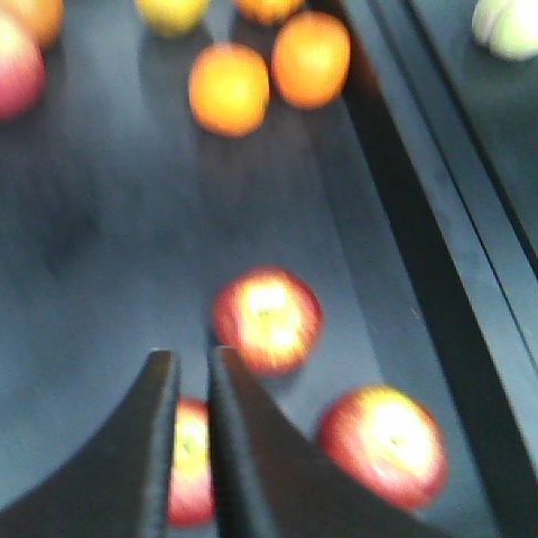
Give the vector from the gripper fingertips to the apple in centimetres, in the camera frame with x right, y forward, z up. 4.9, 25.1, -1.2
